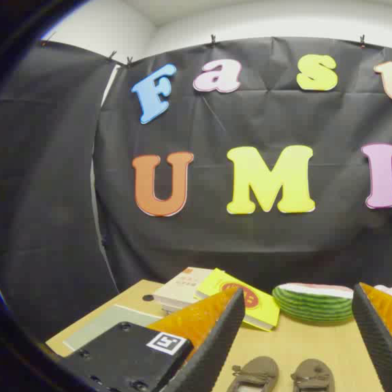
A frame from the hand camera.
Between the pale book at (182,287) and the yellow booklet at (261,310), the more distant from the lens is the pale book.
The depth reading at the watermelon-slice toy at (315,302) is 48.2 cm.
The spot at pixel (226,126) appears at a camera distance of 90.7 cm.
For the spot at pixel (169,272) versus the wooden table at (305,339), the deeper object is the spot at pixel (169,272).
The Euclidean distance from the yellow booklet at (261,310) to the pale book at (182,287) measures 26.9 cm.
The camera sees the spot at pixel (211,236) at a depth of 93.9 cm.
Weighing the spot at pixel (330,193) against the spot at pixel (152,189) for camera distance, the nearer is the spot at pixel (330,193).
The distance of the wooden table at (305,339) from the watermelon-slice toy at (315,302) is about 13.2 cm.
